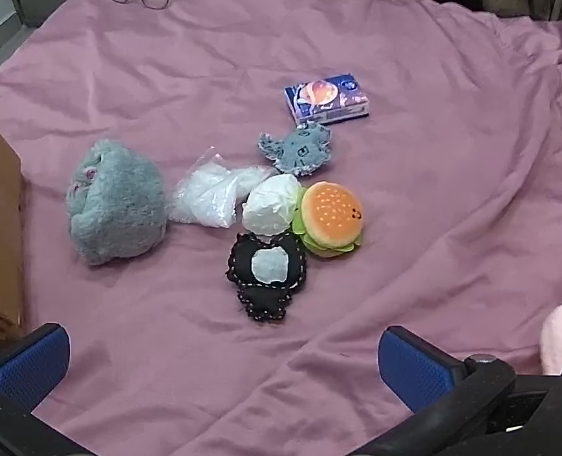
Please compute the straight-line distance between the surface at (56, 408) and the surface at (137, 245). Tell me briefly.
Around 14.5cm, point to point.
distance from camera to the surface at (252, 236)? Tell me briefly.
I'd say 36.3cm.
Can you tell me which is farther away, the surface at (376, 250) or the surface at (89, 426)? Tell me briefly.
It's the surface at (376, 250).
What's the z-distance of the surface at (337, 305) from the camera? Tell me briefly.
Estimated at 34.3cm.
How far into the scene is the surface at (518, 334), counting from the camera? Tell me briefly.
Around 33.3cm.
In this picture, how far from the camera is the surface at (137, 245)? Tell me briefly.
Approximately 37.1cm.
